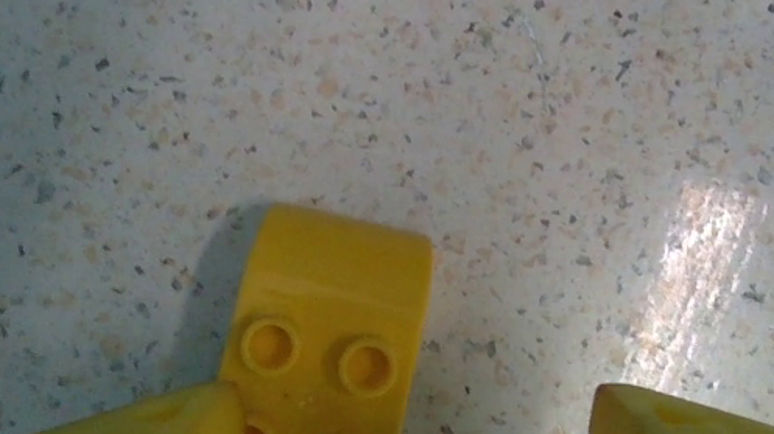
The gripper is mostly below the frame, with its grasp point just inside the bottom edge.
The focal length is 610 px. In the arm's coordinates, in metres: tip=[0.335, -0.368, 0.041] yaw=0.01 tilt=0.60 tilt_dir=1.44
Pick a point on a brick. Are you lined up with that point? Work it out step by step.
Brick: pixel (321, 391)
Spot straight below the gripper: (410, 405)
Offset right in the picture ~ -0.014 m
Offset up in the picture ~ 0.002 m
Picture right, in the arm's axes = (cos(yaw), sin(yaw)) = (cos(0.01), sin(0.01)) = (1.000, 0.010)
Picture up, in the arm's axes = (-sin(yaw), cos(yaw)) = (-0.010, 1.000)
Move = offset right * picture right + offset up * picture up = -0.014 * (1.000, 0.010) + 0.002 * (-0.010, 1.000) = (-0.014, 0.002) m
Target = tip + move = (0.335, -0.368) + (-0.014, 0.002) = (0.321, -0.366) m
Length of the move = sqrt((-0.014)**2 + 0.002**2) = 0.014 m
Lined up (within 0.02 m)? 0.014 < 0.02, so yes
